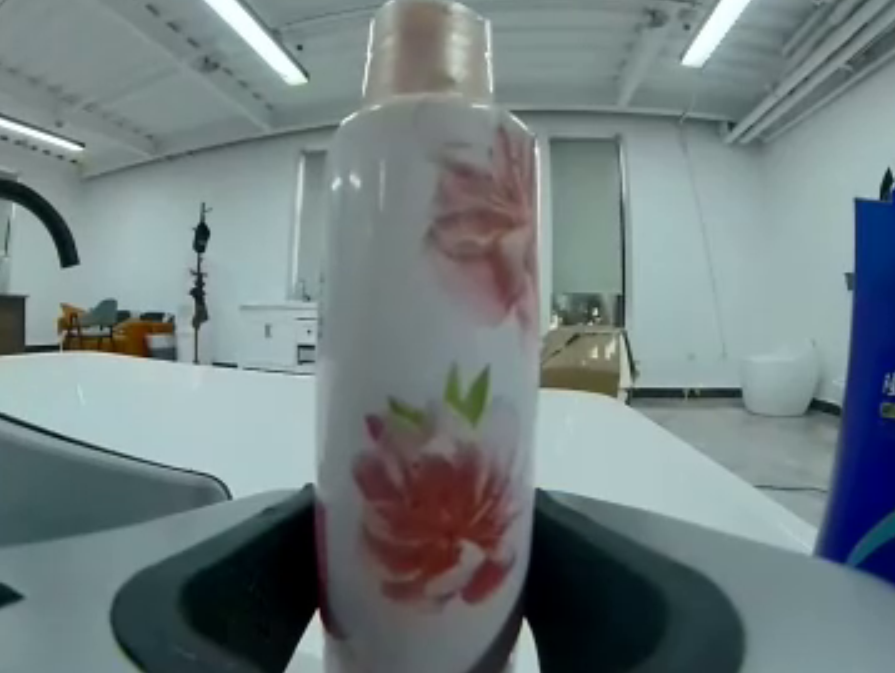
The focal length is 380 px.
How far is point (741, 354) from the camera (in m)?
2.940
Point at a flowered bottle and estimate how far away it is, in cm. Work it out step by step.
Position in the image: (421, 411)
Edges: (319, 420), (534, 430)
Size in pixels = sqrt((534 - 319)^2 + (430 - 420)^2) = 215 px
True size ≈ 5.0 cm
Depth = focal length * true size / size in pixels = 380 * 5.0 / 215 = 8.8 cm
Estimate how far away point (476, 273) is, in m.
0.080
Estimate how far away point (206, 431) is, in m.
0.512
